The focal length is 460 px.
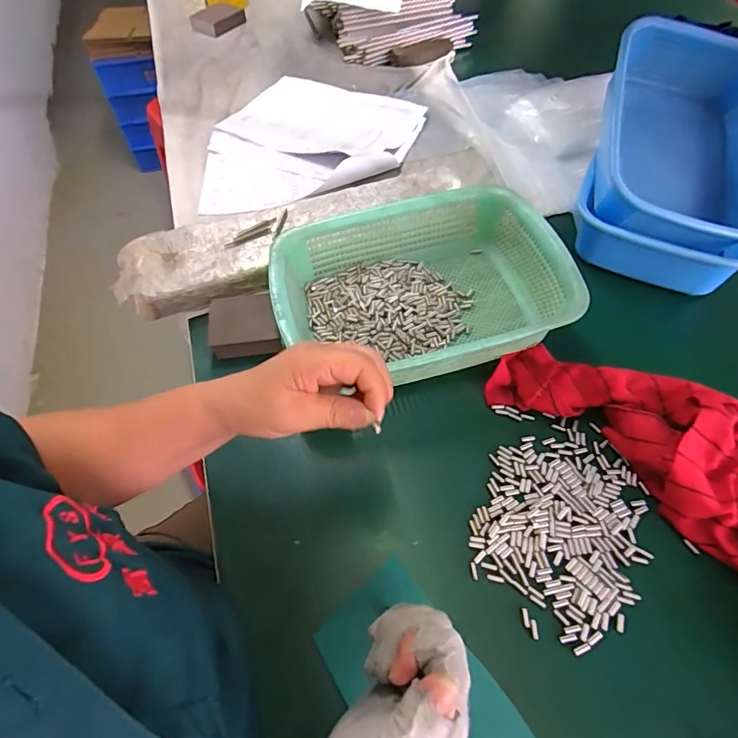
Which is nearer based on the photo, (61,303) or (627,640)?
(627,640)

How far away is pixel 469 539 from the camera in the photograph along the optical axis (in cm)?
40.0

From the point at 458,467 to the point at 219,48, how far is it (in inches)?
39.22

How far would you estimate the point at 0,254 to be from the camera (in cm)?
144.5

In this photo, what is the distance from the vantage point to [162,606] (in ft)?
0.788

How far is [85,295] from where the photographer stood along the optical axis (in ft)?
5.214

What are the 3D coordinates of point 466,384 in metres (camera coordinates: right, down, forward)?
(0.101, 0.016, 0.480)

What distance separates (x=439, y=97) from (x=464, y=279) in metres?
0.444

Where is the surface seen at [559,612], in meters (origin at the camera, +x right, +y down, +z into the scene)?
(0.151, 0.193, 0.366)

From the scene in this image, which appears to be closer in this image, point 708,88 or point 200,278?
point 200,278

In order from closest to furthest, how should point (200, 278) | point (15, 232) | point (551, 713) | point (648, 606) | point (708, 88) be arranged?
point (551, 713) → point (648, 606) → point (200, 278) → point (708, 88) → point (15, 232)

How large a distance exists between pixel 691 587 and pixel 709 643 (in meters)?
0.039

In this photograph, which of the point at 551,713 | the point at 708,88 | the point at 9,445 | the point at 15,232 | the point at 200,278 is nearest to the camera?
the point at 9,445

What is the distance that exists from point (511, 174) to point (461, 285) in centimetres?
25.0

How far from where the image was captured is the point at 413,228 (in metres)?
0.555

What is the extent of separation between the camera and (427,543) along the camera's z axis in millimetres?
402

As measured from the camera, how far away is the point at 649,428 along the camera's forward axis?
1.344ft

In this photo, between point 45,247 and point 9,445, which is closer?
point 9,445

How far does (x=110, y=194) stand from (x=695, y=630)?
6.624ft

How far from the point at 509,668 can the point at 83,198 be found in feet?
6.560

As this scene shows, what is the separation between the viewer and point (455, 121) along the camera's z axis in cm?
77.2

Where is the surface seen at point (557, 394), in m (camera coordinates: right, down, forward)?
(0.186, 0.025, 0.456)

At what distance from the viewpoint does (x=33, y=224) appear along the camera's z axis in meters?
1.554
